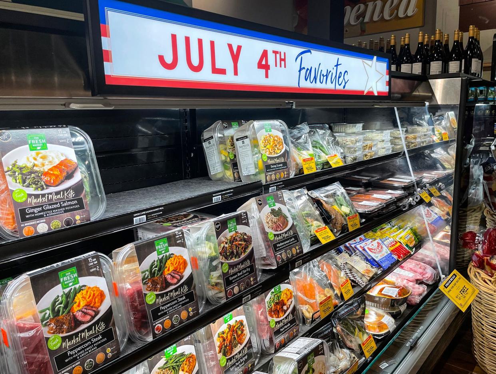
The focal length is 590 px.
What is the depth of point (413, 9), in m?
4.337
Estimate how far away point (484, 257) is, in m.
2.926
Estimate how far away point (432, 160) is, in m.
3.544
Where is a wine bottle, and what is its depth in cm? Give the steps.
Location: (455, 55)
Endpoints: (454, 72), (457, 30)
Apparent size = sqrt((457 - 454)**2 + (72 - 30)**2) = 42 px
Physical size ~ 29.0 cm
Depth = focal length * physical size / apparent size = 590 * 29.0 / 42 = 407.4 cm
